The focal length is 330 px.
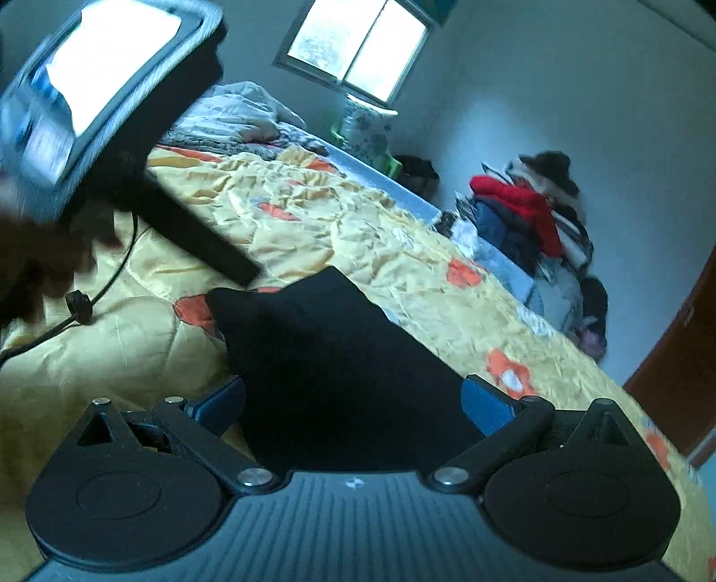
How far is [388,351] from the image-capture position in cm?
28.8

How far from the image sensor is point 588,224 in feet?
6.173

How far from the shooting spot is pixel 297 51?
5.525ft

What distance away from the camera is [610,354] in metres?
1.806

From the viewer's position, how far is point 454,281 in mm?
611

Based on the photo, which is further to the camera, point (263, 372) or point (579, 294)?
point (579, 294)

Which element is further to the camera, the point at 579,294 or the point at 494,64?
the point at 494,64

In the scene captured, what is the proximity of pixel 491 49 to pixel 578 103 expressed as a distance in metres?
0.963

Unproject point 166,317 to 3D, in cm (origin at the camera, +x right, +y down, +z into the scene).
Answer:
(-15.0, 1.3, 22.8)

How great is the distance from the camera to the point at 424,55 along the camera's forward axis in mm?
2177

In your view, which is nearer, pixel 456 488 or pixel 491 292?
pixel 456 488

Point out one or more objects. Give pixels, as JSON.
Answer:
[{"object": "bed", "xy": [358, 215]}]

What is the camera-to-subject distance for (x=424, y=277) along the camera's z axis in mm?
533

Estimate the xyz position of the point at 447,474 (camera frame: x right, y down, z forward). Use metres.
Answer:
(0.017, 0.033, 0.056)

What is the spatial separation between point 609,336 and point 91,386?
2.518m

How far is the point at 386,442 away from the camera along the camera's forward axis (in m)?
0.209

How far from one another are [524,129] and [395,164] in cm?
109.9

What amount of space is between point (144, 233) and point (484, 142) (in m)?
2.688
